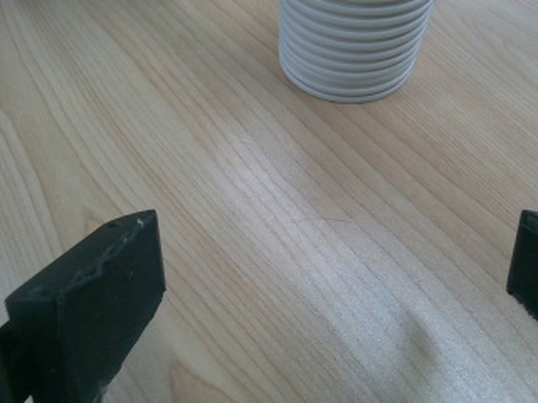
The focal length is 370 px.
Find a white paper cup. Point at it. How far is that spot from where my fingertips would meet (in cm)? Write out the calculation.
Where the fingertips would meet: pixel (330, 222), depth ≈ 11.2 cm
White paper cup: pixel (350, 39), depth ≈ 15.3 cm
Ahead = object depth - fingertip depth = 15.3 - 11.2 = 4.1 cm
Right of the fingertips ≈ 1.2 cm
Down from the fingertips ≈ -7.4 cm
Distance = sqrt(ahead^2 + right^2 + down^2) = sqrt(4.1^2 + 1.2^2 + (-7.4)^2) = 8.5 cm
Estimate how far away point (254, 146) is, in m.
0.170
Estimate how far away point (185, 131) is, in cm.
17.4
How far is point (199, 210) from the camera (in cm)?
15.2
